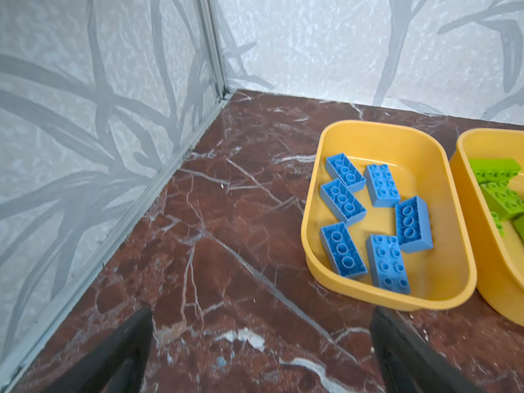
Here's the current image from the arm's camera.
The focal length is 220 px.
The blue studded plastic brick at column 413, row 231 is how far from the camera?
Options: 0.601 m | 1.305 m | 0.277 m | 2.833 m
0.277 m
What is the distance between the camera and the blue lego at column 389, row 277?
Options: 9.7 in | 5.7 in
9.7 in
